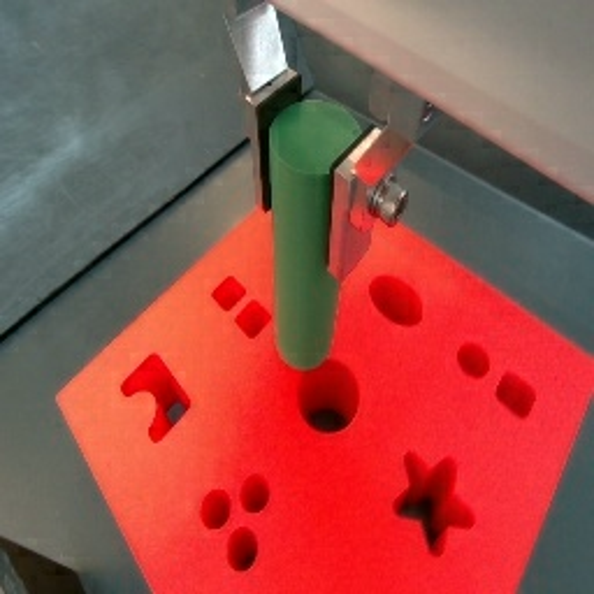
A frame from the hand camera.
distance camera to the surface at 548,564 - 202 millimeters
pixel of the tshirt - Tshirt not found
